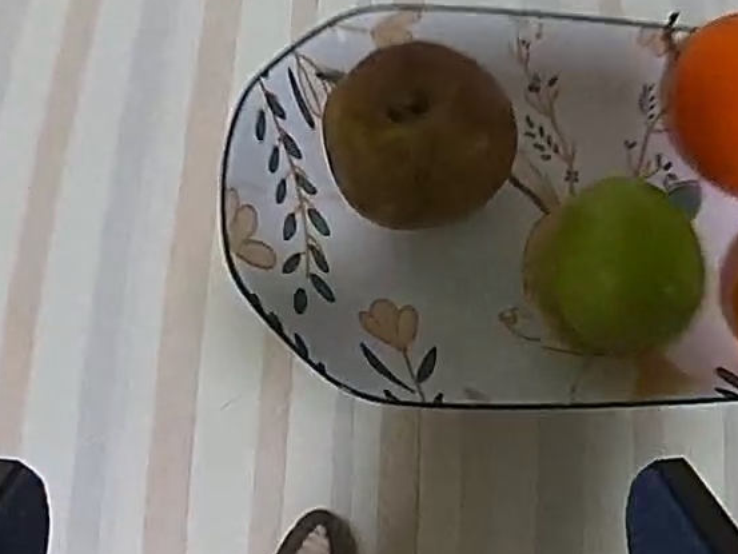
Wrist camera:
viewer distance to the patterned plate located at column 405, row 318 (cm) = 30
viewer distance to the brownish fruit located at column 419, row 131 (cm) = 26
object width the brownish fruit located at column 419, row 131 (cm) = 6
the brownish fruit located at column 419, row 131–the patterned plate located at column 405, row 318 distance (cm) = 7
